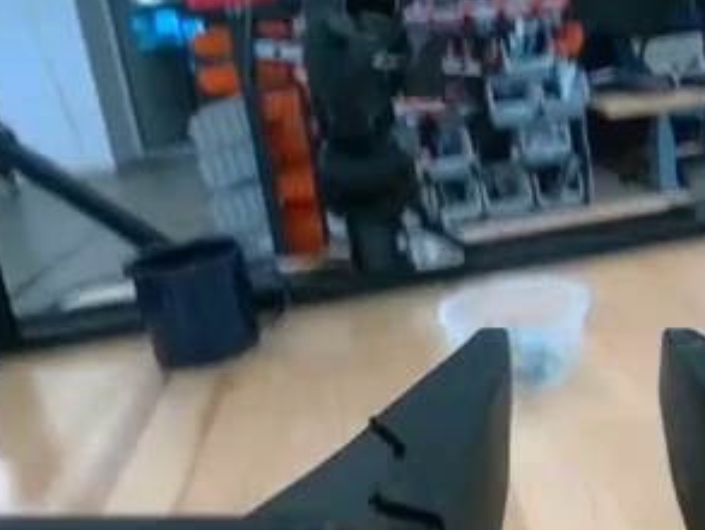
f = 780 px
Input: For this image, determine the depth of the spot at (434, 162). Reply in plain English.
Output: 2.292 m, roughly.
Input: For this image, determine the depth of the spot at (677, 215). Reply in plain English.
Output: 0.765 m, roughly.
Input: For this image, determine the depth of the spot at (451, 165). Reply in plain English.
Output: 2.294 m, roughly.
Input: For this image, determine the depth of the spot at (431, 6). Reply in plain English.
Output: 2.225 m, roughly.
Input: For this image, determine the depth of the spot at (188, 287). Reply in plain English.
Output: 0.649 m, roughly.
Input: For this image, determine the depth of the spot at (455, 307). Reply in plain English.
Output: 0.554 m, roughly.
